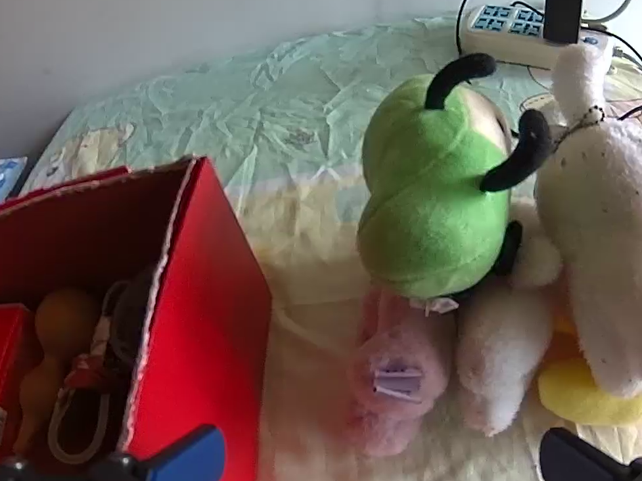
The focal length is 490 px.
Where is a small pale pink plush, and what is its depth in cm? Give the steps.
Location: (402, 362)
Edges: (349, 365), (446, 388)
Span in the image = sqrt((446 - 349)^2 + (388 - 365)^2) = 100 px
Real span: about 4.4 cm
Depth = focal length * real span / span in the image = 490 * 4.4 / 100 = 21.6 cm
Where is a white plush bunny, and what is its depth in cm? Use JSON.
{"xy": [621, 207], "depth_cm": 17.9}
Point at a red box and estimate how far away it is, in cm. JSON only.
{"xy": [92, 231], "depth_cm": 26.8}
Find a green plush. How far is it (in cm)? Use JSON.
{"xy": [431, 231], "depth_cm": 17.1}
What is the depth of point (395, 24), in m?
0.553
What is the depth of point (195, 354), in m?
0.212
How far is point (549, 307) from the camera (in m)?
0.217
